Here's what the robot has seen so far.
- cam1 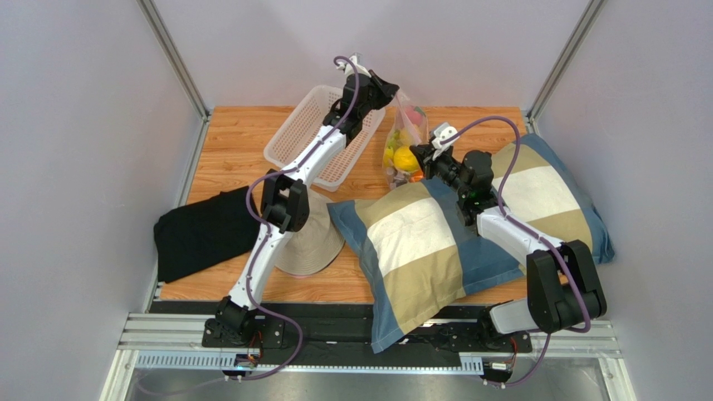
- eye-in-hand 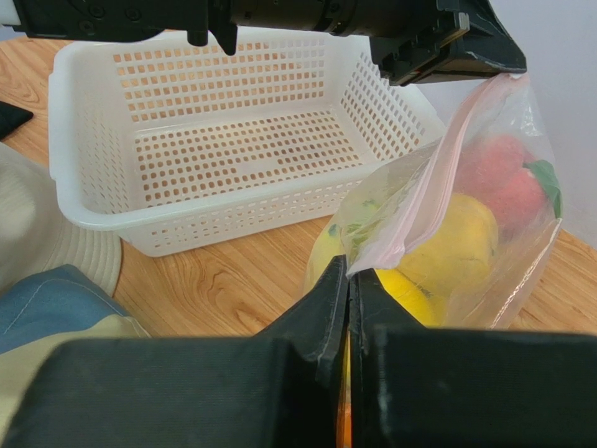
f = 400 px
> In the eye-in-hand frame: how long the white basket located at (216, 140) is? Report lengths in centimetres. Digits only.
35.0
